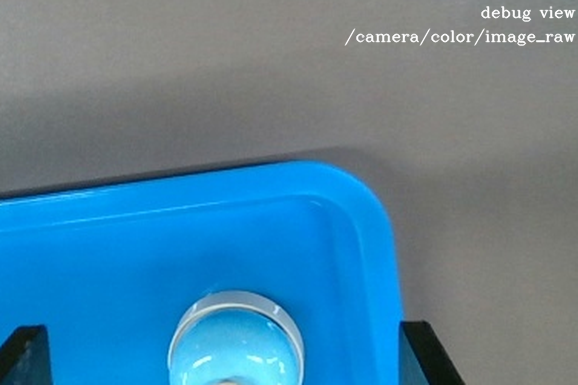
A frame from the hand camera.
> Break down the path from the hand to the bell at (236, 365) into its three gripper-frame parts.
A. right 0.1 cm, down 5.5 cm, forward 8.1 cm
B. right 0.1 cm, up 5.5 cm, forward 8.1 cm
A
